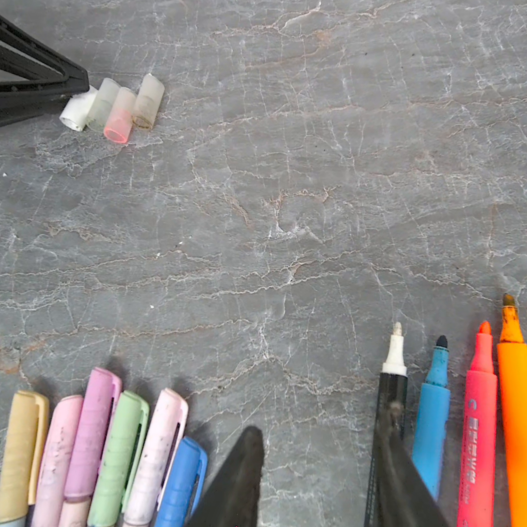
**Question:** Under 6 centimeters from my fingertips to the uncapped black marker at <393, 375>?
A. No B. Yes
**Answer:** A.

